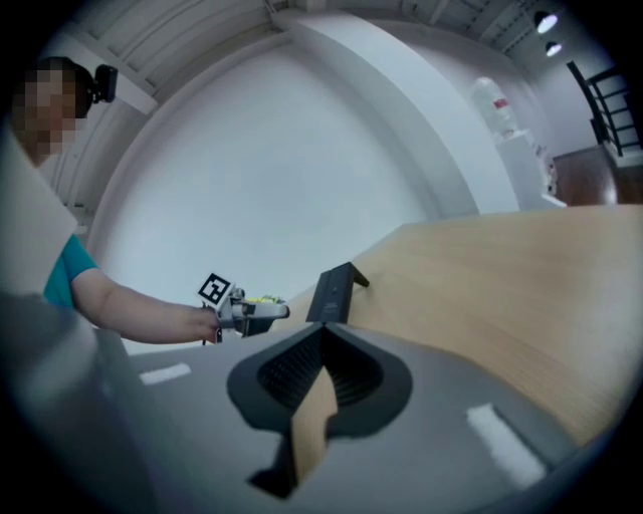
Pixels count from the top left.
quick check: point x=330, y=193 or the telephone at x=331, y=294 closer to cam?
Answer: The telephone at x=331, y=294.
What depth would a depth sensor at the camera report for point x=359, y=160 (mm)?
Answer: ~724 mm.
Estimate the camera's range to point x=297, y=218. In mm, please.
Answer: ~761 mm.
